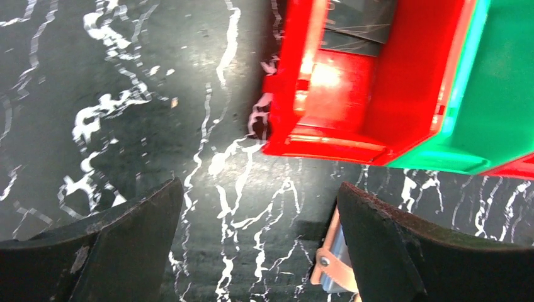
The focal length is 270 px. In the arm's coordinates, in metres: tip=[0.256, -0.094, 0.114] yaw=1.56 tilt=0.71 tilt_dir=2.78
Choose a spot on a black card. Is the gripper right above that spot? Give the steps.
Black card: pixel (360, 18)
Spot straight below the gripper: (227, 150)
Gap right in the picture ≈ 0.114 m
Gap up in the picture ≈ 0.113 m
Picture right, in the arm's axes = (cos(yaw), sin(yaw)) = (cos(1.56), sin(1.56)) = (0.011, 1.000)
Picture up, in the arm's axes = (-sin(yaw), cos(yaw)) = (-1.000, 0.011)
Move = gap right × picture right + gap up × picture up = 0.114 × (0.011, 1.000) + 0.113 × (-1.000, 0.011) = (-0.112, 0.115) m
Goal = tip + move = (0.256, -0.094) + (-0.112, 0.115) = (0.144, 0.021) m
Length of the move = √((-0.112)² + 0.115²) = 0.161 m
Lined up (within 0.02 m)? 0.161 ≥ 0.02, so no
